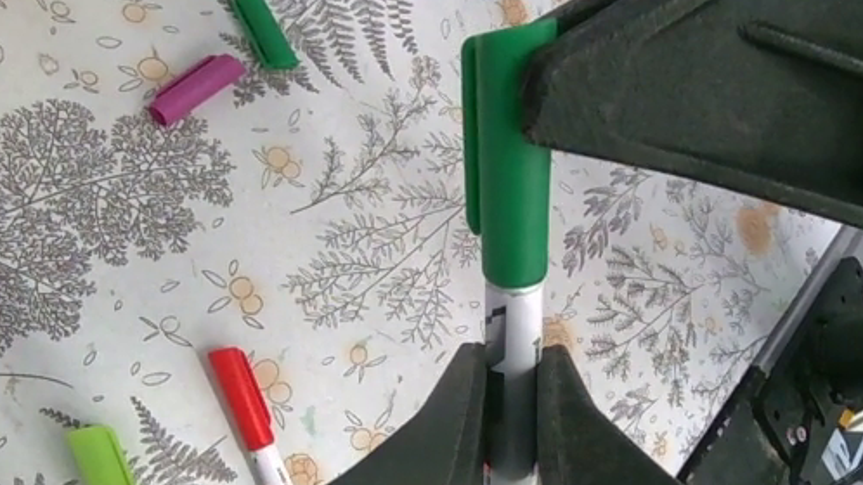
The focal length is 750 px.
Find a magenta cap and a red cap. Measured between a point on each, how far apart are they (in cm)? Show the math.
Magenta cap: at (217, 70), depth ≈ 30.9 cm
Red cap: at (227, 359), depth ≈ 28.7 cm
Offset in the image plane ≈ 11.8 cm
Depth offset = 30.9 - 28.7 = 2.2 cm
Distance = sqrt(offset in the image plane^2 + depth offset^2) = sqrt(11.8^2 + 2.2^2) = 12.0 cm
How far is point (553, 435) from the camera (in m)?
0.094
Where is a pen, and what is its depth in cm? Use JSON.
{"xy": [508, 165], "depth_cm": 11.2}
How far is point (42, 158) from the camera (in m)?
0.270
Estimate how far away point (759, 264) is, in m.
0.547
